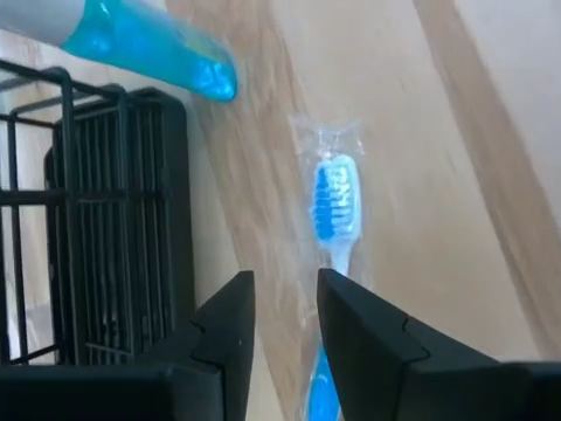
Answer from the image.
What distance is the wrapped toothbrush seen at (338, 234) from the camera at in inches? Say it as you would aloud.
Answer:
Six inches.
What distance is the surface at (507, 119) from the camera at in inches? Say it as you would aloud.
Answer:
Five inches.
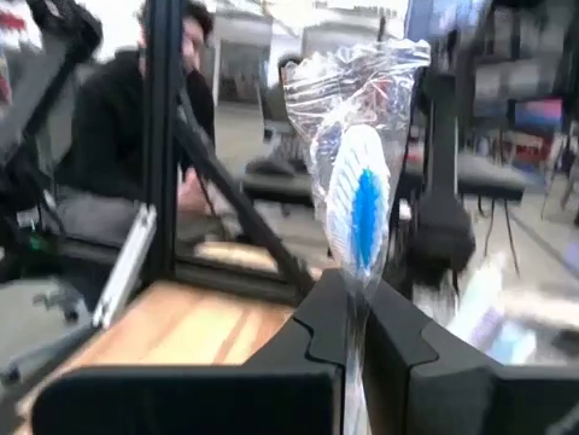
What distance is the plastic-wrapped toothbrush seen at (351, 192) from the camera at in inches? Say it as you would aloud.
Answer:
Four inches.
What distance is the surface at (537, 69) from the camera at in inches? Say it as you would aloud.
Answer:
Eight inches.
